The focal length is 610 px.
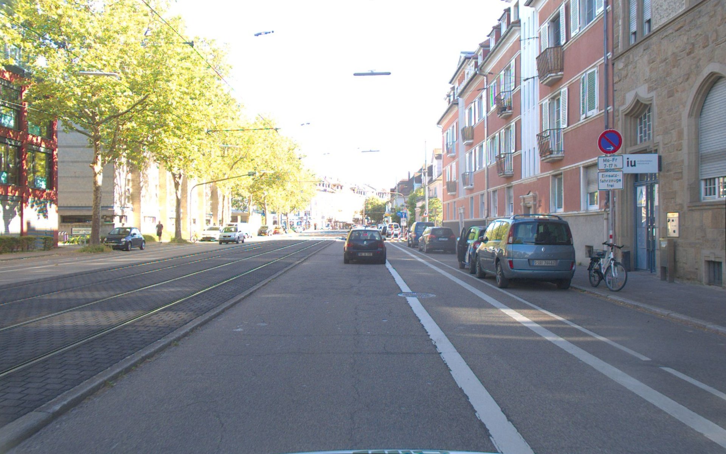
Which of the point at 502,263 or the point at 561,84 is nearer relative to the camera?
the point at 502,263

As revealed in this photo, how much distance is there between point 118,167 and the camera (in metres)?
51.9

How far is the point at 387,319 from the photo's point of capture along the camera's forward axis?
10041 millimetres

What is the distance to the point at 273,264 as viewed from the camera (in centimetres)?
2202

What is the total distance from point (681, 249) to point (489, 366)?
1094 cm

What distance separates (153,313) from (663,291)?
10890 millimetres

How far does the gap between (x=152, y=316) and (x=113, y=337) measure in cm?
181

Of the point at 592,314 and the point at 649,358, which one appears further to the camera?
the point at 592,314

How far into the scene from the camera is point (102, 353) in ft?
22.0

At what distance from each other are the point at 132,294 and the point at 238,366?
6.57 m

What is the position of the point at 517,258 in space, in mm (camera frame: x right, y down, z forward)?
(3622, 824, 14908)

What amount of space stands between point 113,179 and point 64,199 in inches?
167

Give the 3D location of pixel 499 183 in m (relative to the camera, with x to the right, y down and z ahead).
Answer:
(7.64, -2.20, 35.63)

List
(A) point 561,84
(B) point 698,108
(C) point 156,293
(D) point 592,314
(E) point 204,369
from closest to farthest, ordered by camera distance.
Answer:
(E) point 204,369, (D) point 592,314, (C) point 156,293, (B) point 698,108, (A) point 561,84

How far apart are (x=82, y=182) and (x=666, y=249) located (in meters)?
47.6

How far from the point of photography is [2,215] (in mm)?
34952

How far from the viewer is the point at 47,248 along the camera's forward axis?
36851 millimetres

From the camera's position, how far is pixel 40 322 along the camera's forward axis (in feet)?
28.4

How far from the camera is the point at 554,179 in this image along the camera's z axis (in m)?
25.9

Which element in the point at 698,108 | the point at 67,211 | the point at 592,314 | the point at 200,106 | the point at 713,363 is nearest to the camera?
the point at 713,363

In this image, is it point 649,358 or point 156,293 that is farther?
point 156,293

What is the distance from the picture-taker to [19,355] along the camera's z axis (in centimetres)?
647

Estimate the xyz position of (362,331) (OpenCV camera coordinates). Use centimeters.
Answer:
(-9, 150, 882)
